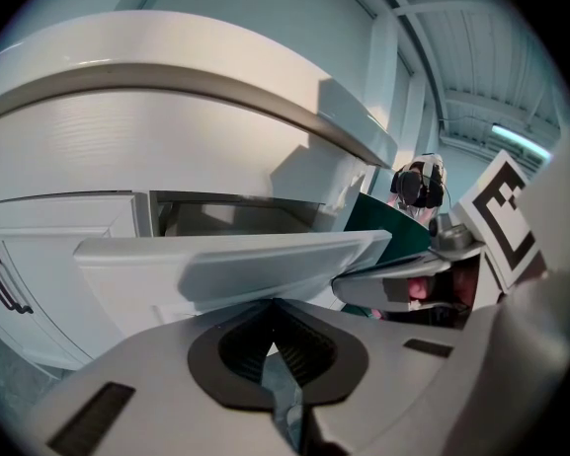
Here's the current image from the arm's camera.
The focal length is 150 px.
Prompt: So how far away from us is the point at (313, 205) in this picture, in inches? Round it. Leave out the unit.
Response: 13

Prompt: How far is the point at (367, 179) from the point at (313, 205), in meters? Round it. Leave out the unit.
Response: 1.16

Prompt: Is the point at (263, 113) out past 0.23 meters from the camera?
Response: nope

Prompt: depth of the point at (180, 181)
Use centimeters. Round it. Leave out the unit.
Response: 11

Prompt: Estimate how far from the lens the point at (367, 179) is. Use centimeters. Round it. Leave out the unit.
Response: 119

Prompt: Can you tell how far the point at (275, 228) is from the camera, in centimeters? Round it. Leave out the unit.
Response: 36

